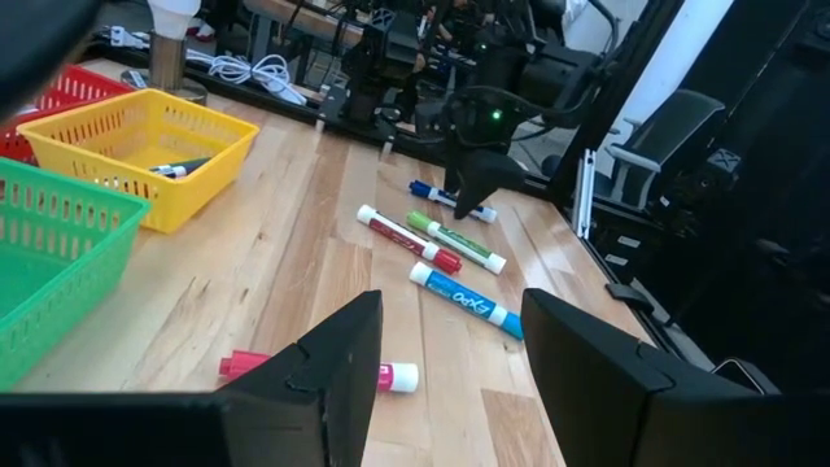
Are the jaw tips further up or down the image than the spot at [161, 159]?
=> Down
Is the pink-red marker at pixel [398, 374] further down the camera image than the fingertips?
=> Yes
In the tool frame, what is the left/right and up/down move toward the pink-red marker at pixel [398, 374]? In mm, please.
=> Left 23 mm, down 126 mm
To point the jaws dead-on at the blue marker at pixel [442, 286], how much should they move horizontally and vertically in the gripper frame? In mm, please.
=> Right 12 mm, down 116 mm
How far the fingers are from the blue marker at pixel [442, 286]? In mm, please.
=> 274 mm
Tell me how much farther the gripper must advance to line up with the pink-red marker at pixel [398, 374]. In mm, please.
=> 135 mm
